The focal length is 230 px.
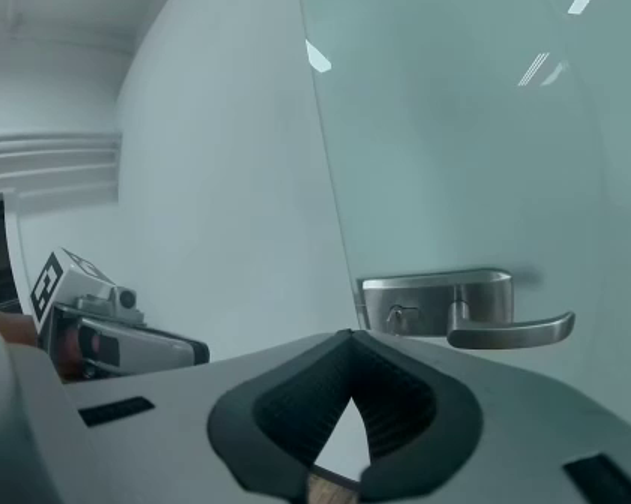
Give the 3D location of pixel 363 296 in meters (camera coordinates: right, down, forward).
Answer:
(0.059, 0.056, 0.278)

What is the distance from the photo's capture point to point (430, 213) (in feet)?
0.704

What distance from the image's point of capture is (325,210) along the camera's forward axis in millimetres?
284

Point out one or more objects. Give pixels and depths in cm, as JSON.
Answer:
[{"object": "lock", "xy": [433, 300], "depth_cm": 21.8}]

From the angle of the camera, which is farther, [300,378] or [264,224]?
[264,224]

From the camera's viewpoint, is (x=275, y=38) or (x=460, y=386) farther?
(x=275, y=38)

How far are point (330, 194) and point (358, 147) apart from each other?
6.7cm

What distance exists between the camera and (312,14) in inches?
8.91

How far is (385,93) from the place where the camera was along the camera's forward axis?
0.208 m

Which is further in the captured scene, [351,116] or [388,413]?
[351,116]

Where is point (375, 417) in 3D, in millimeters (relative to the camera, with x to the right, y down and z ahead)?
(24, 75, 90)

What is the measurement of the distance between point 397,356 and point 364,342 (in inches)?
0.78

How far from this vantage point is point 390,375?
7.9 centimetres

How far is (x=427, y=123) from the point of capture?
0.194m

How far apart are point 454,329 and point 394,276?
3.71 inches

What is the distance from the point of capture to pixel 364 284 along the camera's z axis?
0.259 m

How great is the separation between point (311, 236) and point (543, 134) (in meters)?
0.298

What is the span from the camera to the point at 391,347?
89 millimetres
